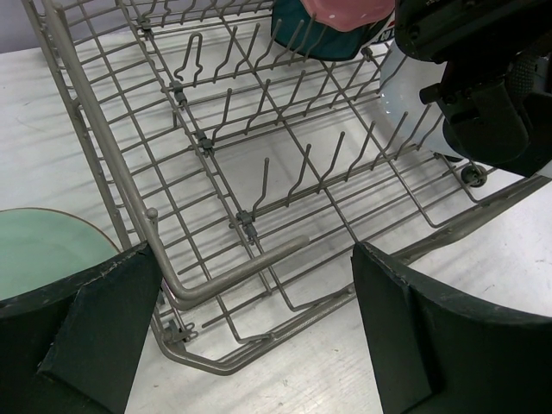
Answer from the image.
Operator: how much left or right till im lined up with the mint round plate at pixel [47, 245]
a. right by 22.0 cm
b. left by 22.0 cm
Robot: b
Operator: Which way to the rack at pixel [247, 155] from the tool tip, left or right?
a. left
b. right
Robot: a
Operator: Distance from the jaw tips to the rack along the approach axis?
a. 79.2 cm
b. 24.5 cm
c. 53.5 cm
d. 36.2 cm
Robot: b
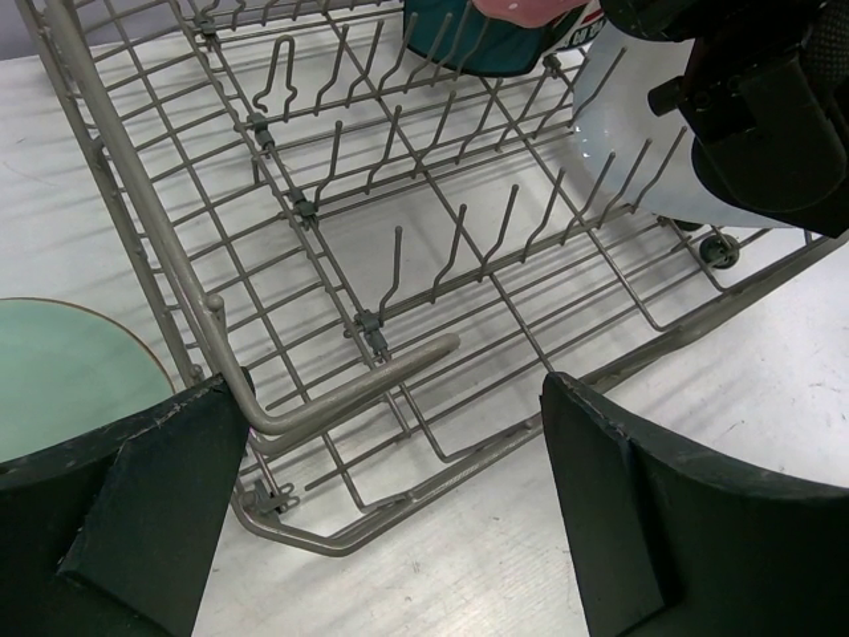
Operator: how much left or right till im lined up with the mint round plate at pixel [74, 372]
a. left by 21.7 cm
b. right by 21.7 cm
Robot: a
Operator: Which way to the rack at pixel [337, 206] from the tool tip, left or right?
a. right
b. left
Robot: b
Operator: Distance from the jaw tips to the rack along the approach axis?
a. 15.7 cm
b. 26.2 cm
Robot: b
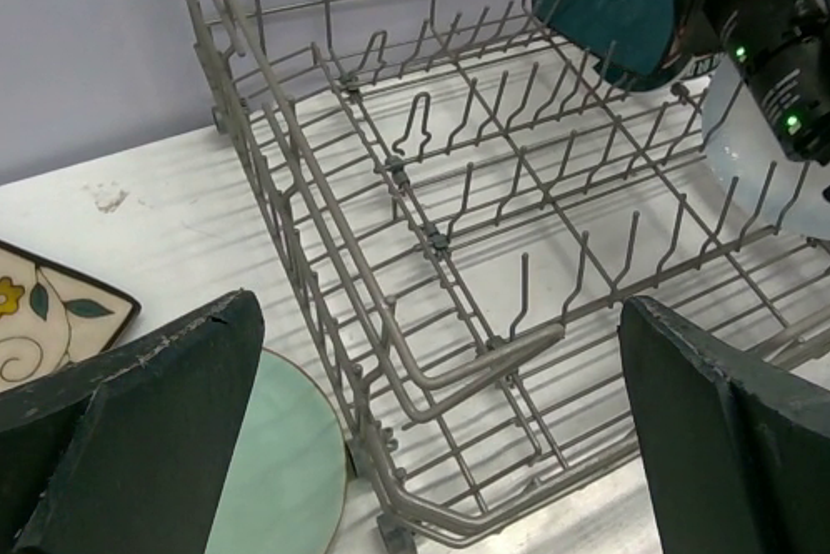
Operator: how much left or right till im lined up with the rack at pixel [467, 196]
Robot: right by 0.9 cm
Operator: Which way to the cream floral plate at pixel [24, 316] from the tool tip, left or right?
a. left
b. right
Robot: a
Operator: Distance from the jaw tips to the cream floral plate along the approach axis?
a. 6.6 cm
b. 4.1 cm
c. 16.8 cm
d. 10.5 cm
Robot: c
